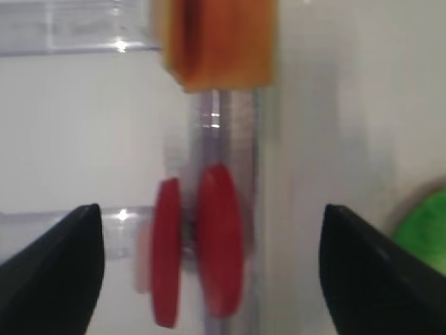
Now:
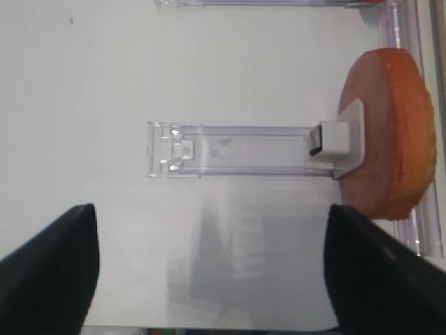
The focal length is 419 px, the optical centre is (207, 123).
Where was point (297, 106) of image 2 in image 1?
out of view
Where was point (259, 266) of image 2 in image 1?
out of view
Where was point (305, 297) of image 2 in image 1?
out of view
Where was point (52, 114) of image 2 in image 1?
out of view
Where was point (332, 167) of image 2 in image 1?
out of view
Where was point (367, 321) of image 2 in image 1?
on the gripper
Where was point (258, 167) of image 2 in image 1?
out of view
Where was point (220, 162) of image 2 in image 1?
out of view
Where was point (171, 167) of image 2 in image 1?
out of view
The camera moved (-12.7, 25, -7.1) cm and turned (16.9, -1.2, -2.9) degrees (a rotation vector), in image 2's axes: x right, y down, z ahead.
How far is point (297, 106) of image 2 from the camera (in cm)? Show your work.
Match in image 1: out of view, so can't triangulate
Estimated depth ≈ 28.9 cm
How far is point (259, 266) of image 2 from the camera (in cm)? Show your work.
Match in image 1: out of view, so can't triangulate
Estimated depth ≈ 26.4 cm
